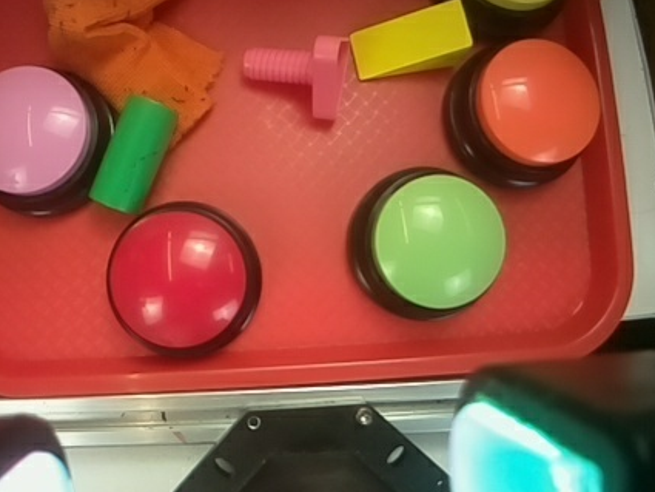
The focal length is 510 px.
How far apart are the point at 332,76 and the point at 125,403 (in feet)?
0.703

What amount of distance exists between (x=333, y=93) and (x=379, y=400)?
0.174m

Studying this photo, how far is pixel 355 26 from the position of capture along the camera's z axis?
317 mm

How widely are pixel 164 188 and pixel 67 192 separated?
5.4cm

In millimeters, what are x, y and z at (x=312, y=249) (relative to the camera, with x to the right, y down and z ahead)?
(-9, 2, 300)

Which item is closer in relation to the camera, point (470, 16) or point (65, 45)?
point (65, 45)

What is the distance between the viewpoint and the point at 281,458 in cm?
25.6

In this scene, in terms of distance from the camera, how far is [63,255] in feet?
0.931

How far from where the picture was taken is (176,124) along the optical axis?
0.917 feet

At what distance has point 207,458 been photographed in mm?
262

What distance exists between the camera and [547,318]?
0.314 m

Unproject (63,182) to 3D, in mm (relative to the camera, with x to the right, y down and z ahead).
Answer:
(-143, -35, 264)

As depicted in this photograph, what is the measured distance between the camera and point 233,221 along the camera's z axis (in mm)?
285

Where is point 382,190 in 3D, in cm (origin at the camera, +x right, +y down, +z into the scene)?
(3.1, -3.1, 29.2)

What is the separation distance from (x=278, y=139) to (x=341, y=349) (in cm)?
12.9

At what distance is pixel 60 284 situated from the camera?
0.282 meters

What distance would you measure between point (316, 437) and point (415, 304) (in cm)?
8.8

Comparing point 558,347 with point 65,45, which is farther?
point 558,347

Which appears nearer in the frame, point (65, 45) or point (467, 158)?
point (65, 45)

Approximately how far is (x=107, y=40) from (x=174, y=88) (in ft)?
0.145

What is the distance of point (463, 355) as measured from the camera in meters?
0.297
